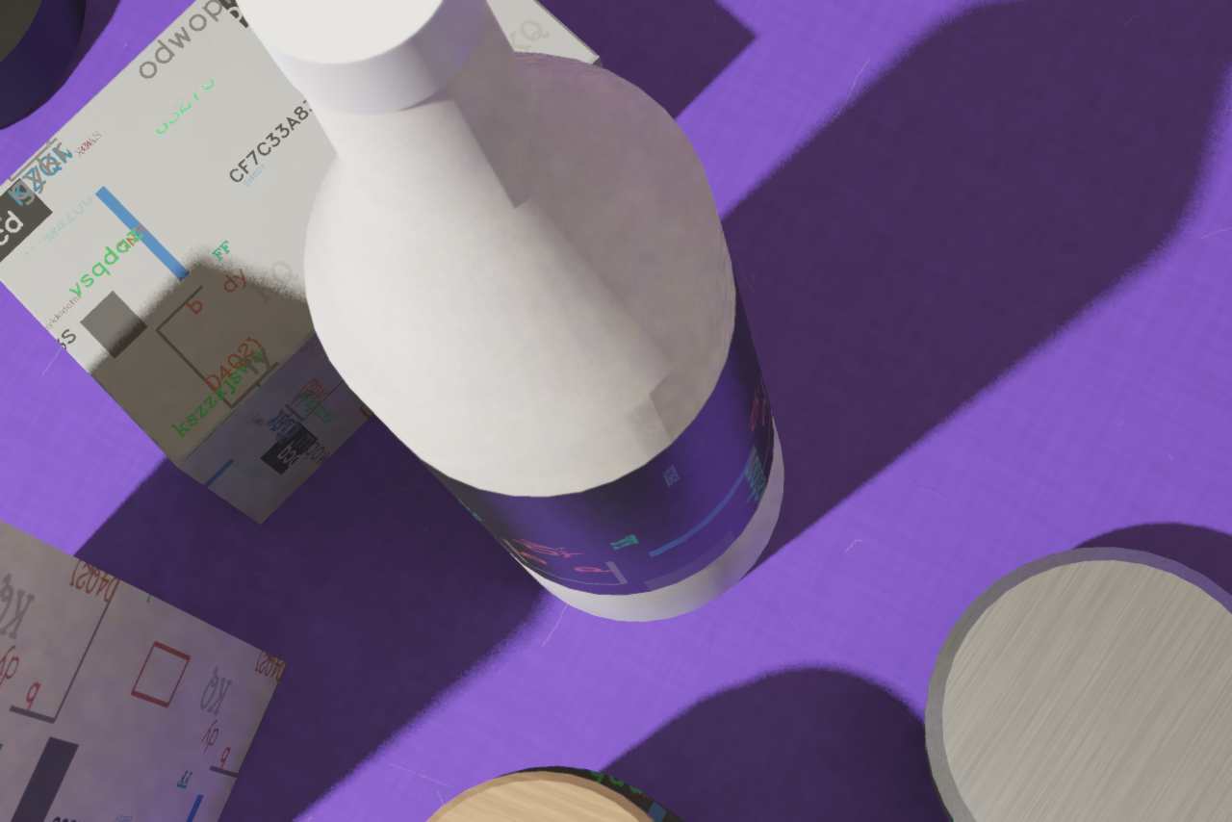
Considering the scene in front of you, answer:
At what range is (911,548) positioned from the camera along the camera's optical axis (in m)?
0.550

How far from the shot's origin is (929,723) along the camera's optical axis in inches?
19.96

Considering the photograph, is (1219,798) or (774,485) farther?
(774,485)

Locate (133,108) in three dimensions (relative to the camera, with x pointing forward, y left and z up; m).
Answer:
(0.536, 0.121, 0.076)

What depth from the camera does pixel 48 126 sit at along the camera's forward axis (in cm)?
61.6

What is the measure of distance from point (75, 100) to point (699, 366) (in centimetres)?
29.3

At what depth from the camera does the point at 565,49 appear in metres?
0.524

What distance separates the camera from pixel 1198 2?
22.73 inches

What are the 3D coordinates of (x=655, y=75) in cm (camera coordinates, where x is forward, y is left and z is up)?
(59.4, -1.1, 9.3)

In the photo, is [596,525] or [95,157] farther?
[95,157]

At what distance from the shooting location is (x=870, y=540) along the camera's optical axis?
0.552 metres

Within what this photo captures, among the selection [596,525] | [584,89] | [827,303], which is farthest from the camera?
[827,303]

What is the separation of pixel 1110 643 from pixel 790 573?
0.088 meters

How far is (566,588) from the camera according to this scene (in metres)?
0.523

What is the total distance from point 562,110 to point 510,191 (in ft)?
0.072

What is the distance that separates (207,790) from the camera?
0.541 m

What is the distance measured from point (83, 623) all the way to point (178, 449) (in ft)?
0.267
